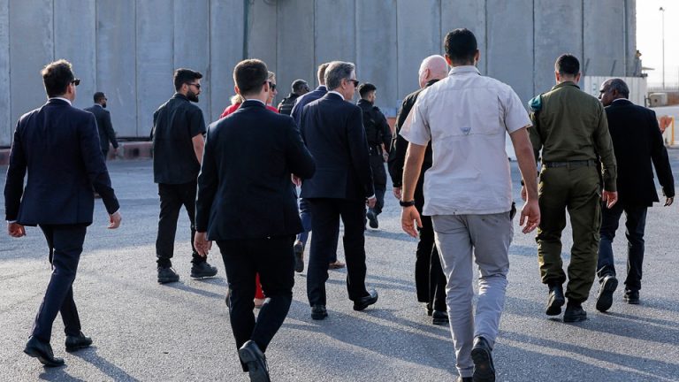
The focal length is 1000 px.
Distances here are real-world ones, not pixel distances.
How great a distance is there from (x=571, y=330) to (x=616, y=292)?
1.65 metres

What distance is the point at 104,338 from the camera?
6902 mm

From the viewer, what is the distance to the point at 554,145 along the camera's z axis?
23.6 ft

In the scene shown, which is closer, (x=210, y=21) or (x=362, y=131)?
(x=362, y=131)

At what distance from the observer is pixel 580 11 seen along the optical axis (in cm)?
2978

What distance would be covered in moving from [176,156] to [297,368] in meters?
3.50

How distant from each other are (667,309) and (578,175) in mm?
1391

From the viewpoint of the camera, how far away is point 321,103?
7.67 m

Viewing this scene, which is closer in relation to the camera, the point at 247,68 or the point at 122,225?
the point at 247,68

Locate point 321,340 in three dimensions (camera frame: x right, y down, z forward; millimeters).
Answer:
(-123, 1013, 6785)

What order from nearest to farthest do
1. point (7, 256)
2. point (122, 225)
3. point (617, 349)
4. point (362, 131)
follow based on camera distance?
1. point (617, 349)
2. point (362, 131)
3. point (7, 256)
4. point (122, 225)

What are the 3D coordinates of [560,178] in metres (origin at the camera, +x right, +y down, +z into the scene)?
(1.58, -0.09, 7.19)

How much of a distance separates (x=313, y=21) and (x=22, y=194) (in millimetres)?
25244

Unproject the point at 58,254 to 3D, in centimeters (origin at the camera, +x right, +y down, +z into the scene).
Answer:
(-177, 40, 632)

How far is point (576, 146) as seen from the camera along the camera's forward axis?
713 centimetres

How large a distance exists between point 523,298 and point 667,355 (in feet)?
6.61

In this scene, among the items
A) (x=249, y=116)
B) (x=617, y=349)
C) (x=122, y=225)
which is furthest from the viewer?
(x=122, y=225)

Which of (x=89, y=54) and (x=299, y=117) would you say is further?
(x=89, y=54)

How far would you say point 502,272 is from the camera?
556 centimetres

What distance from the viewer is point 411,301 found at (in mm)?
8125

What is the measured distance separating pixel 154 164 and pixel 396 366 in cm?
401

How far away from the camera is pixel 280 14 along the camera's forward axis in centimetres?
3188

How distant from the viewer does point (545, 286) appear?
28.5ft
